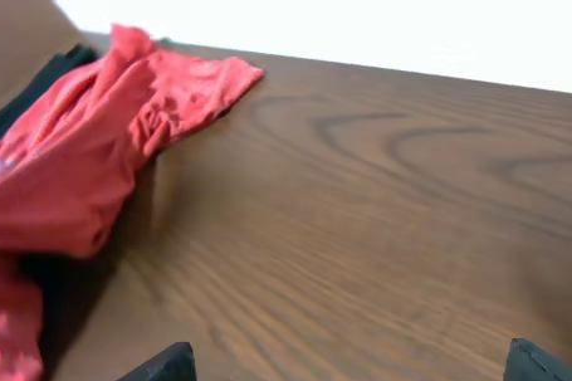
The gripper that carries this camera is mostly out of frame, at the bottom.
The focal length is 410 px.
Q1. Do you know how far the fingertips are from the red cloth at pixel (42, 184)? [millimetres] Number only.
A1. 412

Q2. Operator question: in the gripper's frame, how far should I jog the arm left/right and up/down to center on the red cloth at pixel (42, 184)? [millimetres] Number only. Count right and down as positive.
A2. [-290, 52]

